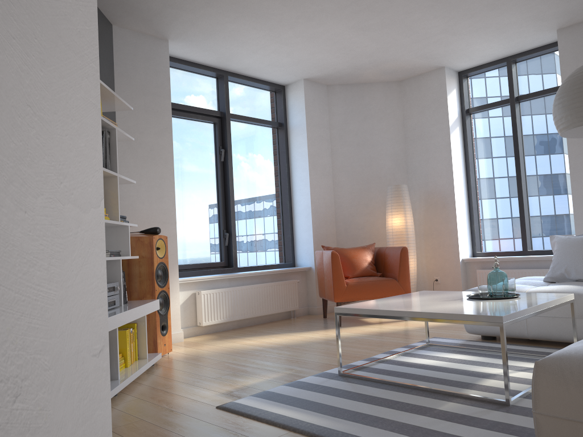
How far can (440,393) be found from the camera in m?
2.72

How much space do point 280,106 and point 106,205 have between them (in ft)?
11.6

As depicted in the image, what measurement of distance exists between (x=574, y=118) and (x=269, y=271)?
3650mm

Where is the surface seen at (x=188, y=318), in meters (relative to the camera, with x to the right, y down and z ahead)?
(-1.05, 1.02, 5.15)

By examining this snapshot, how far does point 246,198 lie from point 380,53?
2.32 metres

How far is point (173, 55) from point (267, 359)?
3.44 metres

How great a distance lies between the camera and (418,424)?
2272mm

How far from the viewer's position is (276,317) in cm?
597

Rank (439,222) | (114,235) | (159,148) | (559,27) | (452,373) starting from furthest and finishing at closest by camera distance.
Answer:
(439,222) → (559,27) → (159,148) → (114,235) → (452,373)

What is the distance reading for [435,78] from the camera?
21.0ft

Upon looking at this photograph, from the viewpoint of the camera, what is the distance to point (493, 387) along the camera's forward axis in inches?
109

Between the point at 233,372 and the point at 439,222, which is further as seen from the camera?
the point at 439,222

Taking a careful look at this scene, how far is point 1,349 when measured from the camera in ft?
0.83

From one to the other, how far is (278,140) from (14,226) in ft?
21.4

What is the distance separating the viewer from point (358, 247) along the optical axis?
19.2 feet

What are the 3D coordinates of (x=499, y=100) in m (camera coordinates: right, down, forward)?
(2.56, -1.45, 6.22)

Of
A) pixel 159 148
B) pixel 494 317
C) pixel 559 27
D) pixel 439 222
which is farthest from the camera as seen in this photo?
pixel 439 222

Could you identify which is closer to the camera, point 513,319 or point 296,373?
point 513,319

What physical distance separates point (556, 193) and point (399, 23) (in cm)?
271

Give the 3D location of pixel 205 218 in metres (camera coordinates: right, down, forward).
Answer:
(-0.98, 0.00, 5.78)

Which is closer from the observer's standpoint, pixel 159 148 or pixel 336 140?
pixel 159 148

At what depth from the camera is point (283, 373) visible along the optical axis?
3.40 m

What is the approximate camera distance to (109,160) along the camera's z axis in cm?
361
